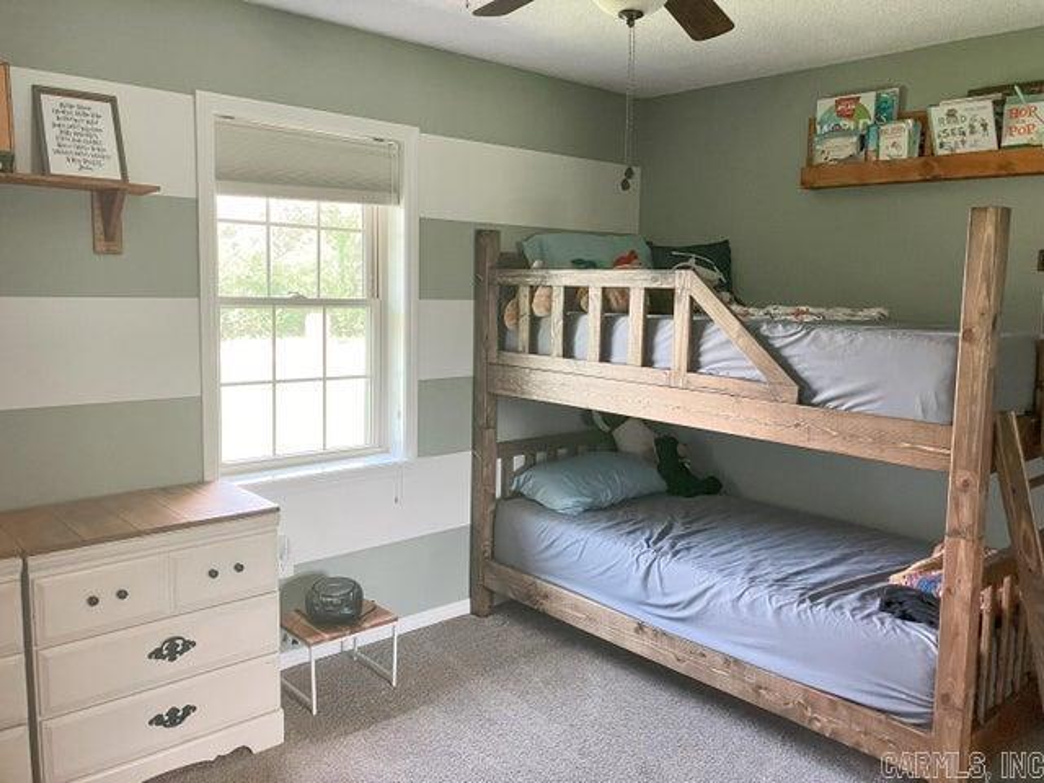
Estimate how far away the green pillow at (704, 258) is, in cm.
395.1
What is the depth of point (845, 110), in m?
3.50
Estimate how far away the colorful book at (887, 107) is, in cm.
338.1
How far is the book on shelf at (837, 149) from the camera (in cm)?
352.3
